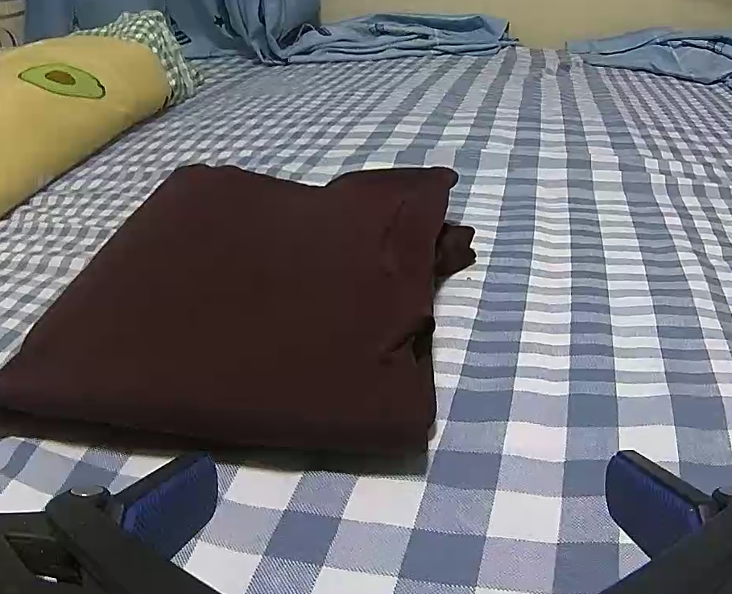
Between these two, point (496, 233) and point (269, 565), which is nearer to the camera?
point (269, 565)

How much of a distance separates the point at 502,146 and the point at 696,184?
0.778 feet

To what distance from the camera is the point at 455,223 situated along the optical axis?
51.6 centimetres

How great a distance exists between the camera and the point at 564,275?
424 millimetres

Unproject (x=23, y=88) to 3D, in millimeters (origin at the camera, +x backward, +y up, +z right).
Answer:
(-720, 298, -494)

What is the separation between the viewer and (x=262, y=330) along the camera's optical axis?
1.061ft

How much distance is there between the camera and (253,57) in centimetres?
142.7

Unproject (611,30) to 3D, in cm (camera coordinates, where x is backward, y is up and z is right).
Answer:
(-129.4, 66.7, 59.6)

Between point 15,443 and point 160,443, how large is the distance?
0.10 m

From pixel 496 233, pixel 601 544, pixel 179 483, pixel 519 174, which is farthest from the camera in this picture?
pixel 519 174

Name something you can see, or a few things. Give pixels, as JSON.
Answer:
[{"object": "garment", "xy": [244, 311]}]

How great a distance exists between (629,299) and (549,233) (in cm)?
11.3

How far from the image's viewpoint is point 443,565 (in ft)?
0.75

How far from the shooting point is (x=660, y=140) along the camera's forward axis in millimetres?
701

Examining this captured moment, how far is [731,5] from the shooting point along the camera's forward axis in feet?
3.77

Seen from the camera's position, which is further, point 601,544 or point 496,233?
point 496,233

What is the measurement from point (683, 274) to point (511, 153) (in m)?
0.30

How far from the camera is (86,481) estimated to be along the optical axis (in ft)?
0.92
